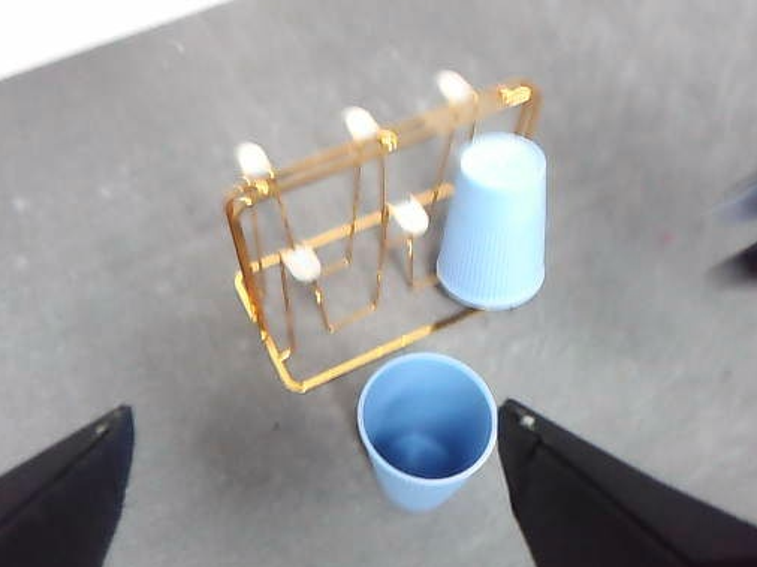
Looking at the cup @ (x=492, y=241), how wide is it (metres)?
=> My estimate is 0.069 metres.
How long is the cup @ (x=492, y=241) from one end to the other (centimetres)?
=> I'd put the cup @ (x=492, y=241) at 13.3 centimetres.
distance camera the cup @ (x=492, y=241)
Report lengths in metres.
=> That's 0.483 metres.
